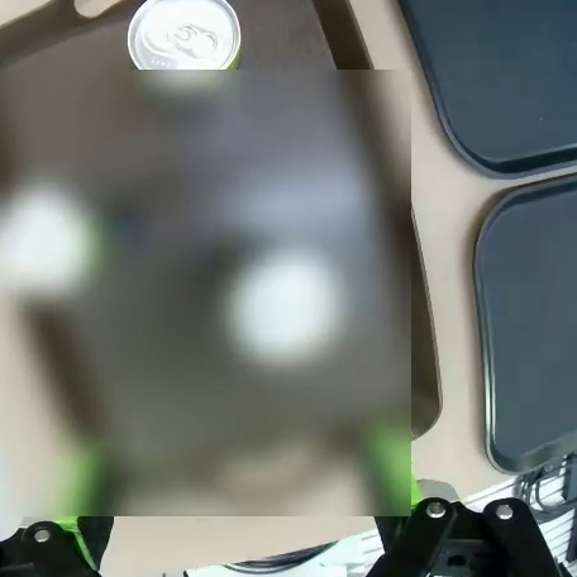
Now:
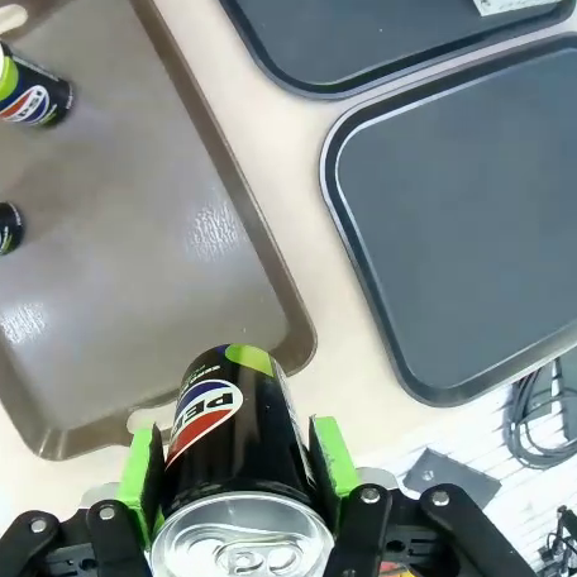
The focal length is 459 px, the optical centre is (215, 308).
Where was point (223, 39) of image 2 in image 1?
[408, 82]
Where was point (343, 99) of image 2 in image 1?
[505, 179]
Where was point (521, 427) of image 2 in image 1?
[534, 484]
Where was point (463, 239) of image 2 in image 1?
[562, 326]
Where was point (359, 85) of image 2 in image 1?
[518, 166]
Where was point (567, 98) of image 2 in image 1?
out of view
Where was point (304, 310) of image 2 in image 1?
[431, 376]
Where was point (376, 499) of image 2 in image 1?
on the gripper
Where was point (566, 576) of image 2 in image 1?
out of view
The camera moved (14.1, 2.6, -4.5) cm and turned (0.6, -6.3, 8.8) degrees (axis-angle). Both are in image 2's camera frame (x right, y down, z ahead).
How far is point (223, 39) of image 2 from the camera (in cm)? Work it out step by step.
Match in image 1: (408, 82)
Lens distortion: too large to triangulate
Depth ≈ 32.2 cm
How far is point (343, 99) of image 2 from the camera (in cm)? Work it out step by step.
Match in image 1: (505, 179)
Lens distortion: too large to triangulate
Depth ≈ 32.3 cm
